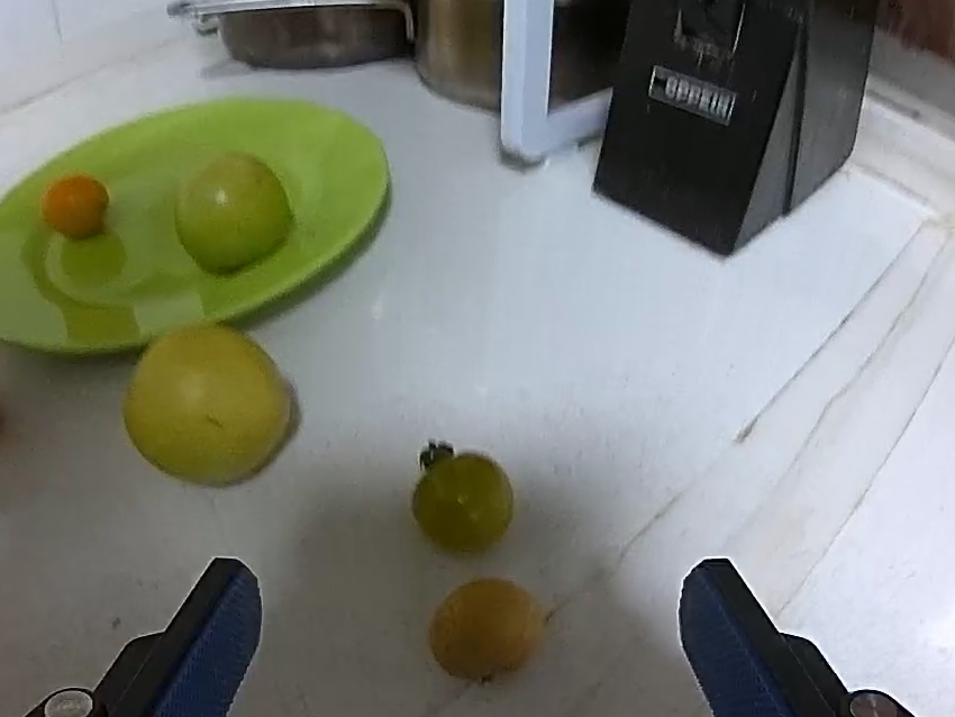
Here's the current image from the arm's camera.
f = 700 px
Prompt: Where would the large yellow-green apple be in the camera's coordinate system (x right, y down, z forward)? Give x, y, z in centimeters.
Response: -7.4, 0.8, 18.4

